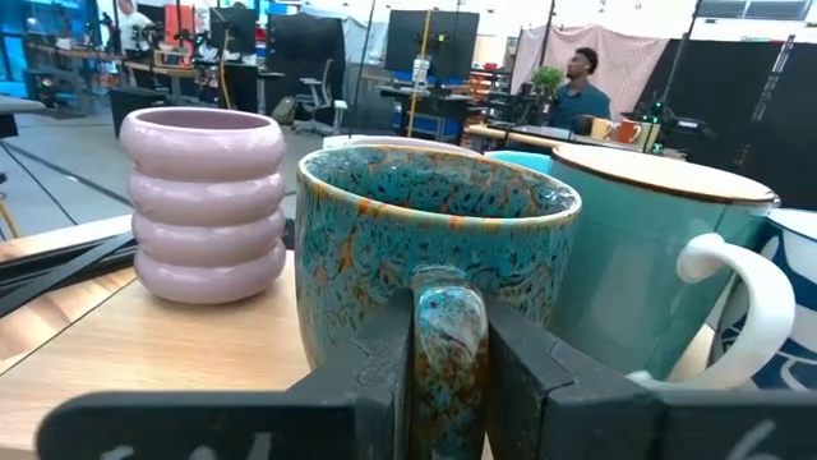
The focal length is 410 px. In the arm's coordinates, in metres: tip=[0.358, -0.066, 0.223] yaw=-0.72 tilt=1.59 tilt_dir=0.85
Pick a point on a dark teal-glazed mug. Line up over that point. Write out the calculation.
Dark teal-glazed mug: pixel (432, 221)
Spot straight below the gripper: (445, 303)
Gap right in the picture ≈ -0.006 m
Gap up in the picture ≈ 0.000 m
Picture right, in the arm's axes = (cos(yaw), sin(yaw)) = (cos(-0.72), sin(-0.72)) = (0.752, -0.659)
Picture up, in the arm's axes = (-sin(yaw), cos(yaw)) = (0.659, 0.752)
Move = gap right * picture right + gap up * picture up = -0.006 * (0.752, -0.659) + 0.000 * (0.659, 0.752) = (-0.005, 0.004) m
New position = tip + move = (0.358, -0.066) + (-0.005, 0.004) = (0.353, -0.062) m
Distance to move = sqrt((-0.005)^2 + 0.004^2) = 0.006 m
Lined up already (within 0.02 m)? 0.006 < 0.02, so yes
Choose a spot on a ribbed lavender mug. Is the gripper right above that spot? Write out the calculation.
Ribbed lavender mug: pixel (206, 152)
Spot straight below the gripper: (445, 303)
Gap right in the picture ≈ -0.117 m
Gap up in the picture ≈ 0.121 m
Picture right, in the arm's axes = (cos(yaw), sin(yaw)) = (cos(-0.72), sin(-0.72)) = (0.752, -0.659)
Picture up, in the arm's axes = (-sin(yaw), cos(yaw)) = (0.659, 0.752)
Move = gap right * picture right + gap up * picture up = -0.117 * (0.752, -0.659) + 0.121 * (0.659, 0.752) = (-0.008, 0.168) m
New position = tip + move = (0.358, -0.066) + (-0.008, 0.168) = (0.350, 0.102) m
Distance to move = sqrt((-0.008)^2 + 0.168^2) = 0.168 m
Lined up (within 0.02 m)? 0.168 >= 0.02, so no
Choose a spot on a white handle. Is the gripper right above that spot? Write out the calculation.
White handle: pixel (707, 253)
Spot straight below the gripper: (445, 303)
Gap right in the picture ≈ 0.108 m
Gap up in the picture ≈ 0.052 m
Picture right, in the arm's axes = (cos(yaw), sin(yaw)) = (cos(-0.72), sin(-0.72)) = (0.752, -0.659)
Picture up, in the arm's axes = (-sin(yaw), cos(yaw)) = (0.659, 0.752)
Move = gap right * picture right + gap up * picture up = 0.108 * (0.752, -0.659) + 0.052 * (0.659, 0.752) = (0.115, -0.032) m
New position = tip + move = (0.358, -0.066) + (0.115, -0.032) = (0.473, -0.098) m
Distance to move = sqrt(0.115^2 + (-0.032)^2) = 0.119 m
Lined up (within 0.02 m)? 0.119 >= 0.02, so no
